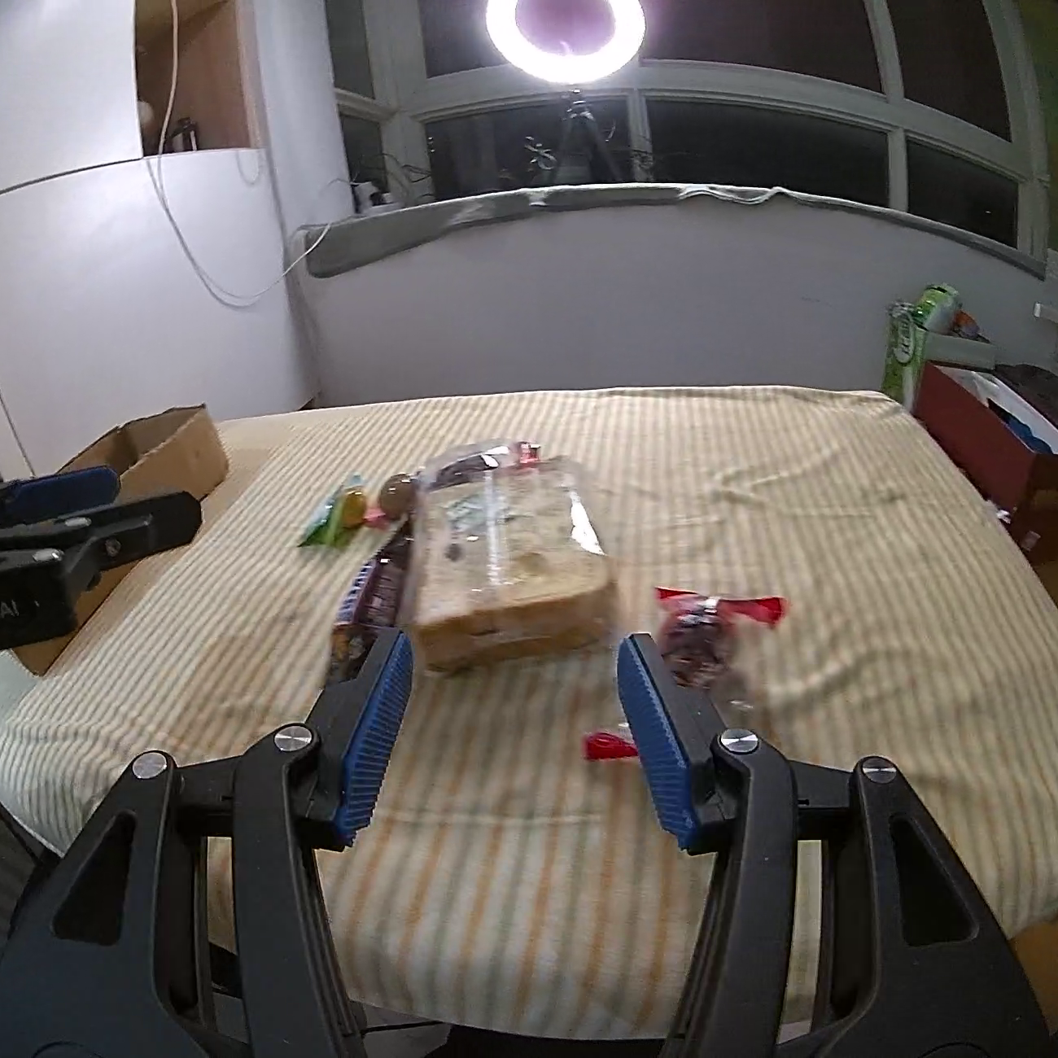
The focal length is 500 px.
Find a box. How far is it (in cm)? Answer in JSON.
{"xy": [171, 449], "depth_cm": 31.1}
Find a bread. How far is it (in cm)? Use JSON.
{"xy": [514, 570], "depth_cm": 19.5}
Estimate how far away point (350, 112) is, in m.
0.93
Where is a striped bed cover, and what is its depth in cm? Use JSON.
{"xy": [514, 890], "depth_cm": 12.2}
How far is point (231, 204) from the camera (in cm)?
60.1
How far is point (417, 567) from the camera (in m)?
0.21
